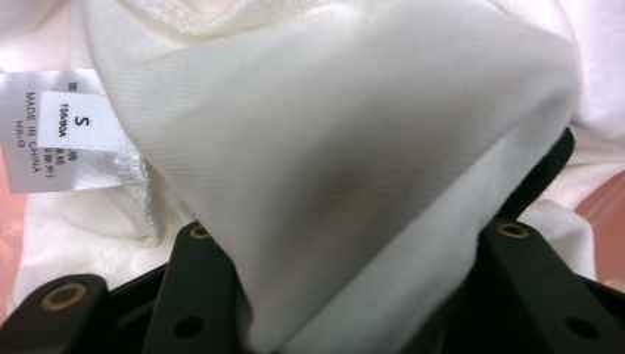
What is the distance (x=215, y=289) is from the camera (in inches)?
2.37

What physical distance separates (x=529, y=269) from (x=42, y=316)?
0.089 meters

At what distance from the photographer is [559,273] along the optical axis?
0.062m

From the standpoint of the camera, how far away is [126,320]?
64 millimetres

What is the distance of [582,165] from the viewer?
100 millimetres

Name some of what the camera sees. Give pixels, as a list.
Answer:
- size label (62, 139)

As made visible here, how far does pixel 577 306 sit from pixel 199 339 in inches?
2.50

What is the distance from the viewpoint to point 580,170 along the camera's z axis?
10.0 centimetres

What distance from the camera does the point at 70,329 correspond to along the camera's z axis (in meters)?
0.052

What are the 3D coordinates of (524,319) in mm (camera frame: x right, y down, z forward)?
(36, 24, 54)

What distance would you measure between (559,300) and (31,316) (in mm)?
91

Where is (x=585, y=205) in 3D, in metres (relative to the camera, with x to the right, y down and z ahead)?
(0.090, 0.010, 0.103)

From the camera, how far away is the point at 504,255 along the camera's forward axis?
66 millimetres

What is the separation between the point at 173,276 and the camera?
63 millimetres
